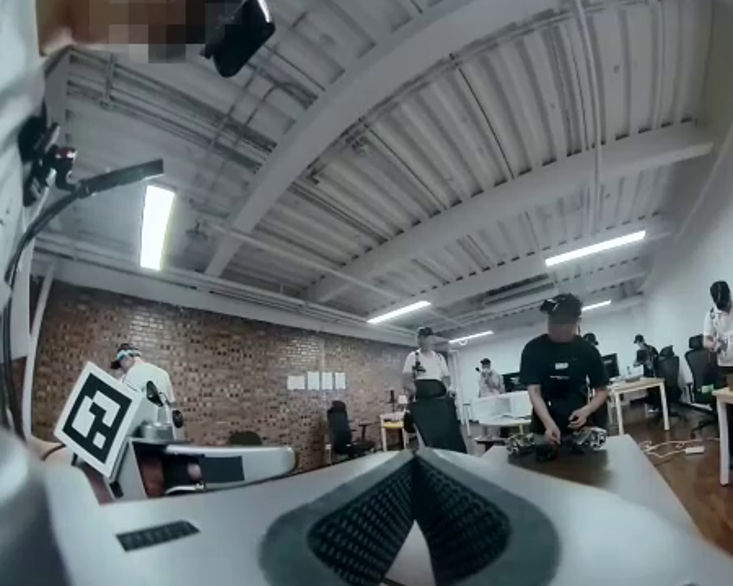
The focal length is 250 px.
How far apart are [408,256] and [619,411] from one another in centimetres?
369.4

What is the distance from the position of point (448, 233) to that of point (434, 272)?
148.3cm

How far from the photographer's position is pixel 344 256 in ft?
11.263

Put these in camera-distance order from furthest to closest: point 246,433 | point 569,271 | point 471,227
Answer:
point 569,271
point 246,433
point 471,227

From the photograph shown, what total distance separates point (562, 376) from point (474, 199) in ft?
6.304

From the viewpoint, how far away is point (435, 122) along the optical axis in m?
1.694

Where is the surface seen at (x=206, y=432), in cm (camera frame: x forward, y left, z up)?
(264.5, 213.3, -167.8)

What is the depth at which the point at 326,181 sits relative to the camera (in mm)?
2259

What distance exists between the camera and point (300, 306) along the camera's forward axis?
4031 mm

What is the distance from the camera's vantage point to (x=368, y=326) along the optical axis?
5.270m

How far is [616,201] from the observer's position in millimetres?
1995

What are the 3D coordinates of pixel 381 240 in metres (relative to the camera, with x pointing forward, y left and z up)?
(3.109, -0.186, 0.671)

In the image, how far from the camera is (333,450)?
339.7 centimetres

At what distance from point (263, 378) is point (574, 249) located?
443.0cm

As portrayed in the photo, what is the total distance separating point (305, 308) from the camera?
4086 millimetres

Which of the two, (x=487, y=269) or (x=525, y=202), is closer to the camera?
(x=525, y=202)

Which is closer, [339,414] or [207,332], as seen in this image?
[207,332]

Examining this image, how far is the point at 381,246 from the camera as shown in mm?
3115

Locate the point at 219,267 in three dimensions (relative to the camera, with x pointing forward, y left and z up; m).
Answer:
(2.783, 1.732, 0.326)

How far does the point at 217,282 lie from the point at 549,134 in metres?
3.801

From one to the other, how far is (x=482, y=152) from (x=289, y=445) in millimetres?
4435

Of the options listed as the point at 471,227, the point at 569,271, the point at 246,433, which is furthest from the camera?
the point at 569,271

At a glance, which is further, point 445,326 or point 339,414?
point 445,326
